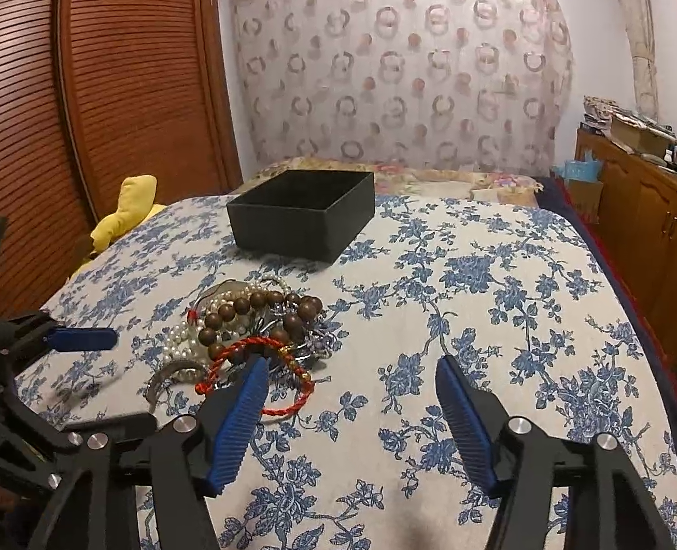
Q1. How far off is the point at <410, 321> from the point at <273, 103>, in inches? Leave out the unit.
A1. 91.3

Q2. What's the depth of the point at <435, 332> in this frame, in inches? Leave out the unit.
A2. 8.9

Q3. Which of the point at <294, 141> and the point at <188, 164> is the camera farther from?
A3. point at <294, 141>

